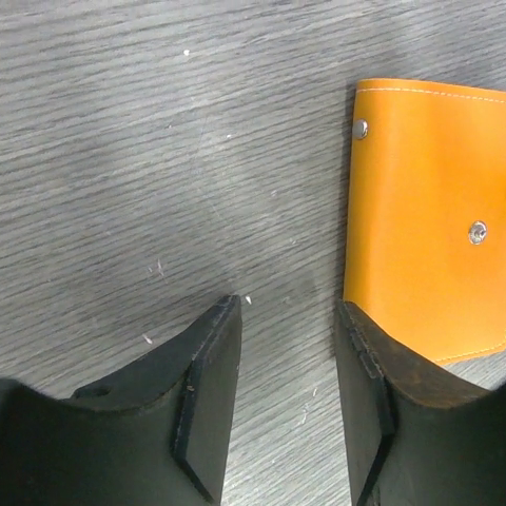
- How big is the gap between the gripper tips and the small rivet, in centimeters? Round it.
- 6 cm
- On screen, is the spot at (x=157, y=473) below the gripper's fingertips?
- yes
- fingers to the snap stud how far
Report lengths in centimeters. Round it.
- 8 cm
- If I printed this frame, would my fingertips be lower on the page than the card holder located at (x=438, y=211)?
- yes
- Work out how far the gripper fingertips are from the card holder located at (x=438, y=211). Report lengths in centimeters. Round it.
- 7 cm
